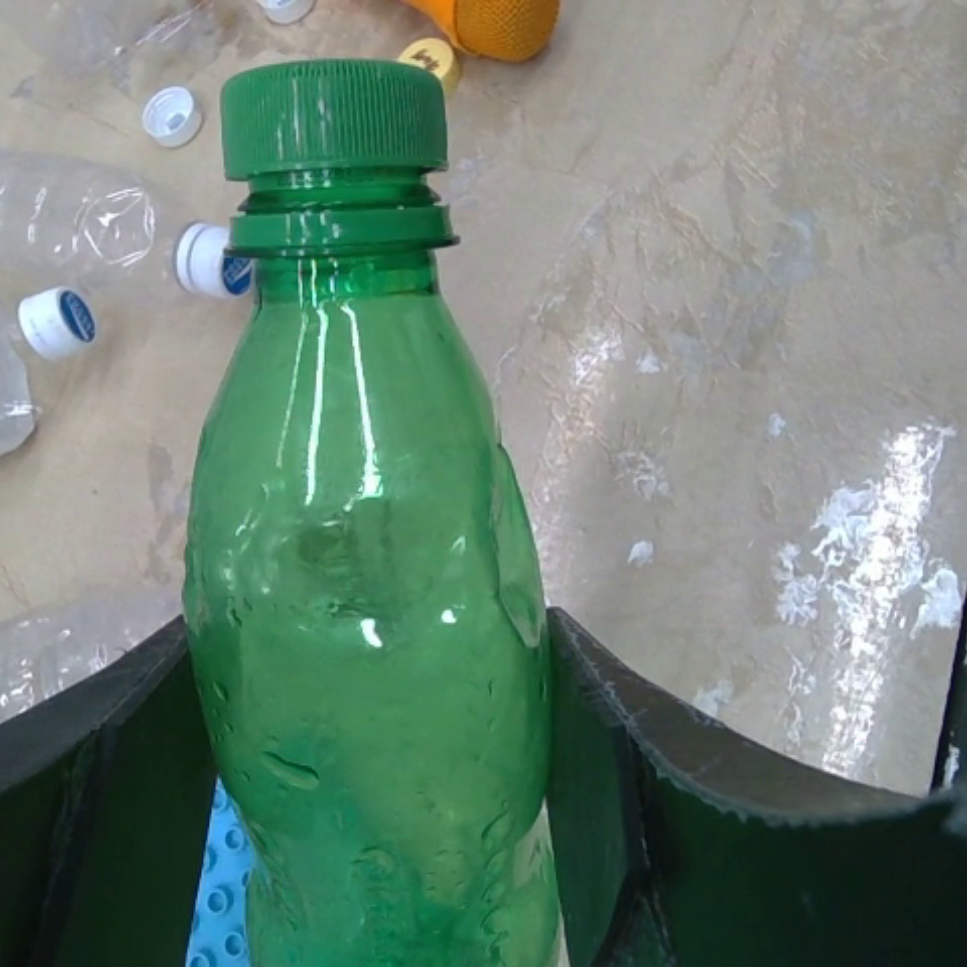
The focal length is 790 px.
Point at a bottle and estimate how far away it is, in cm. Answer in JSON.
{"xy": [363, 603], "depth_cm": 9.9}
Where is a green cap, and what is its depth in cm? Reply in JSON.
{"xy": [301, 115], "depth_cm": 9.2}
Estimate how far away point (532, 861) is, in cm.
12.2
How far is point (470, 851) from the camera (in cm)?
11.1
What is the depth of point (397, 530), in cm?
9.9
